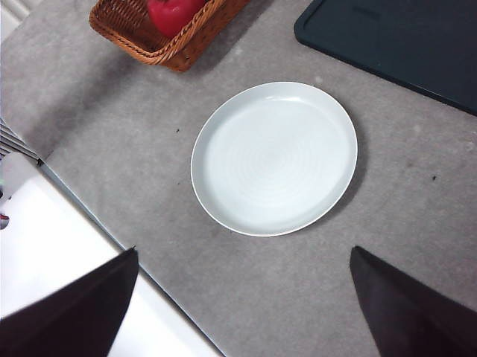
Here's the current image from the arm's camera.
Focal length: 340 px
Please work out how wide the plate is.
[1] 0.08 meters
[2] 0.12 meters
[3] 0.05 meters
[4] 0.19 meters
[4]

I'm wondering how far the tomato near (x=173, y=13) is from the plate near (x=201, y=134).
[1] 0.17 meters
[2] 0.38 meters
[1]

